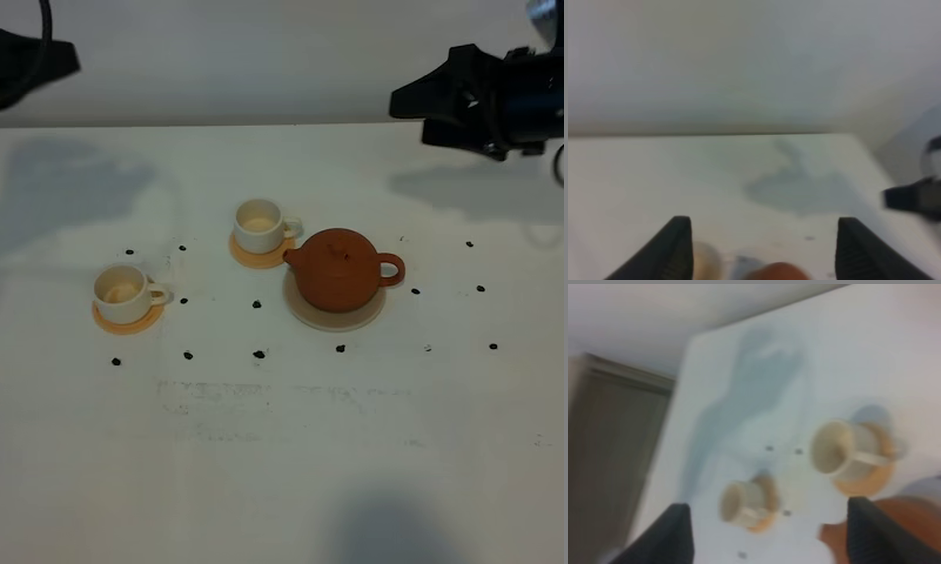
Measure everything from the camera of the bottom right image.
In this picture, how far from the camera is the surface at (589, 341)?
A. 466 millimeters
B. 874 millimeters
B
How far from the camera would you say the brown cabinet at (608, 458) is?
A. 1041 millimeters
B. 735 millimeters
A
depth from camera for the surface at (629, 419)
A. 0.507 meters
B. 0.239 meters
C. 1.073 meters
C
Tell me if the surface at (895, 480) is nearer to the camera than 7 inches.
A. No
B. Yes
A
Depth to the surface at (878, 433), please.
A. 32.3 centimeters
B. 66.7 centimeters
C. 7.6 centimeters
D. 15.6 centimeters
A
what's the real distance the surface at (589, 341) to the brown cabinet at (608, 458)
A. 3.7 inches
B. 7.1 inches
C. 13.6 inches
C
